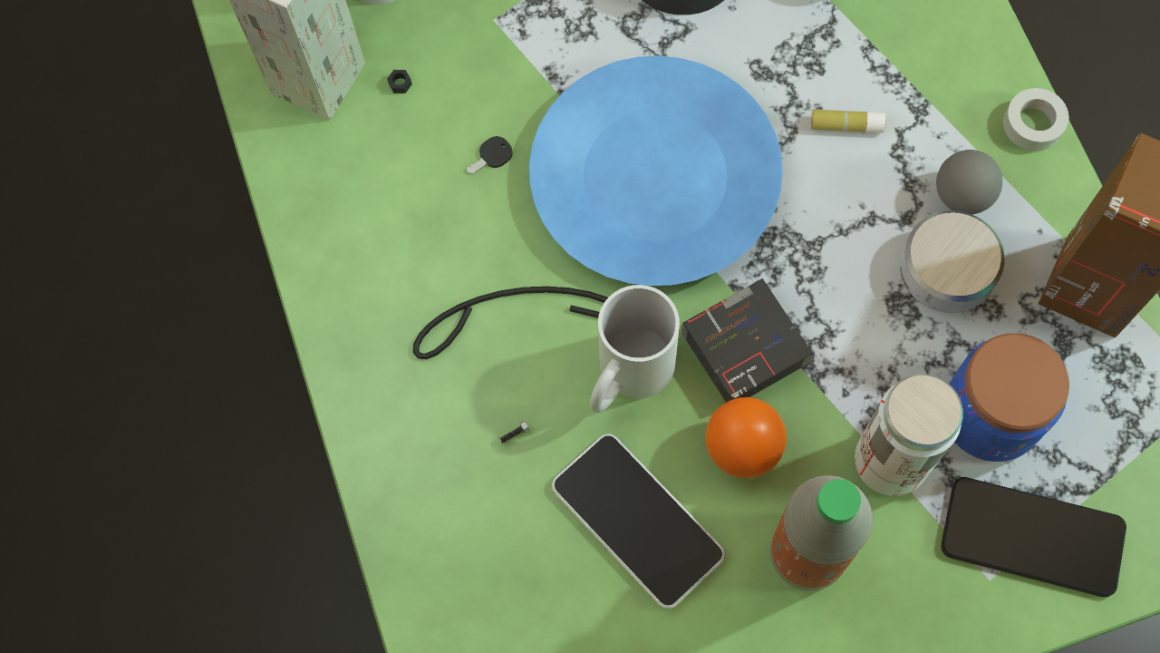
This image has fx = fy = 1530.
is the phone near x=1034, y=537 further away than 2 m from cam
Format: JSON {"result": false}
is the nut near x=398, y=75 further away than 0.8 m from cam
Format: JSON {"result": true}
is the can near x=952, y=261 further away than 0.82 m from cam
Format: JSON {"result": true}
